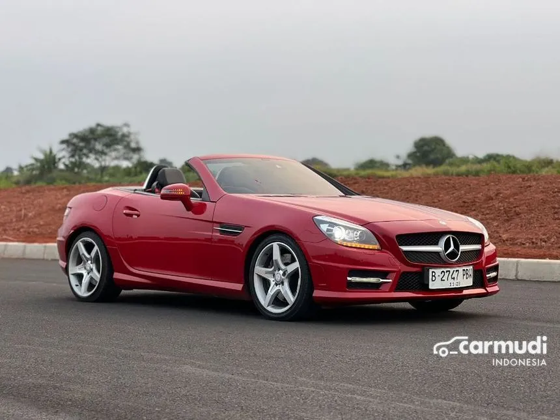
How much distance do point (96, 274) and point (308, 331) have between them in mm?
3076

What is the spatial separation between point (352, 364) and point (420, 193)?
1500 cm

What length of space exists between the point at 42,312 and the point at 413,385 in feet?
15.0

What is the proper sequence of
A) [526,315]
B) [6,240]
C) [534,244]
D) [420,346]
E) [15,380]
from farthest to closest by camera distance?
[6,240]
[534,244]
[526,315]
[420,346]
[15,380]

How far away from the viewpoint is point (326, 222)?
23.8 ft

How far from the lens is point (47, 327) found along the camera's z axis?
7.36m

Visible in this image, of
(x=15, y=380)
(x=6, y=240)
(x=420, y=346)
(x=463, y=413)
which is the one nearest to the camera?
(x=463, y=413)

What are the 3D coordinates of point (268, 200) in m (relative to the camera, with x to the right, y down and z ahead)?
(-0.09, -0.07, 7.70)

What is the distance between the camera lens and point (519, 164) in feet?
71.1

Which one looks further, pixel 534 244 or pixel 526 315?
pixel 534 244

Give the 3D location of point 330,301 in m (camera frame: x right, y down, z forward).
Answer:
(0.38, 0.70, 7.13)

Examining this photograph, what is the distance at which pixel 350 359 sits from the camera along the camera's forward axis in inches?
223

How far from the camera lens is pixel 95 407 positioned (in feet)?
14.7

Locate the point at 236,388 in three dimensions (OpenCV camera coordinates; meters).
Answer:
(-0.22, 0.93, 4.87)

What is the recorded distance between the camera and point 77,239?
9406 millimetres

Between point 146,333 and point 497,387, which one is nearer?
point 497,387

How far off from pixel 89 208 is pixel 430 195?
11.7 metres

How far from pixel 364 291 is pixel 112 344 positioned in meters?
1.95

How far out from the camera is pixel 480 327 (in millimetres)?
7074

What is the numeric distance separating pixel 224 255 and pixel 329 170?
58.6ft

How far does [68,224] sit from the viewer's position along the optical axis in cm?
955

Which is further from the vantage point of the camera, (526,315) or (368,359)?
(526,315)

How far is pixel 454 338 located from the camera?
21.3 ft
